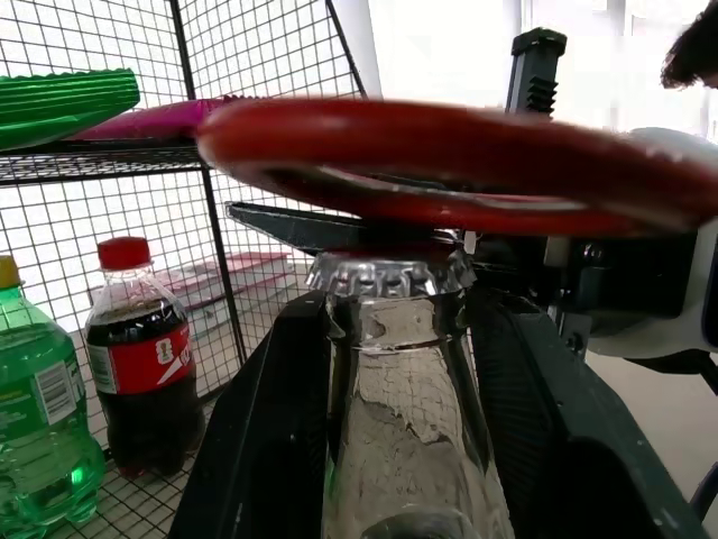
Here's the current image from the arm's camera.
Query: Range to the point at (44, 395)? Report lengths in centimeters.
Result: 23
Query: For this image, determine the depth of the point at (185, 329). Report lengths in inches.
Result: 12
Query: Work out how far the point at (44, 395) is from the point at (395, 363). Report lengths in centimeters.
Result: 23
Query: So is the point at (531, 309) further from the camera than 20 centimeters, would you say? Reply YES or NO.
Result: NO
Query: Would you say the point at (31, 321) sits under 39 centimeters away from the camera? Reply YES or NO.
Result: YES
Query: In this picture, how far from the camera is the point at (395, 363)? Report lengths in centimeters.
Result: 8
